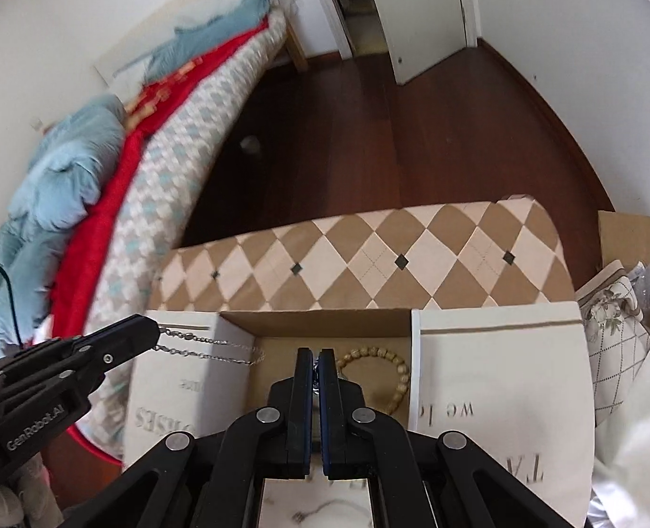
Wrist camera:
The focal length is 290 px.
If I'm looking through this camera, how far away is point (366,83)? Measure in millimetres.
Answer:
1361 millimetres
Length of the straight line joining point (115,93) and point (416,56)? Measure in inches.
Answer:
75.8 inches
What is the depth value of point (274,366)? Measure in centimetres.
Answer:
28.9 centimetres
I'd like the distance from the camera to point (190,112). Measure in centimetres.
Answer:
68.8 centimetres
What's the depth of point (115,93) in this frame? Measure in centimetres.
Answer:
138.1 centimetres
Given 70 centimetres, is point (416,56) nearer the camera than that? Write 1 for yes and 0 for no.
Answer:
0
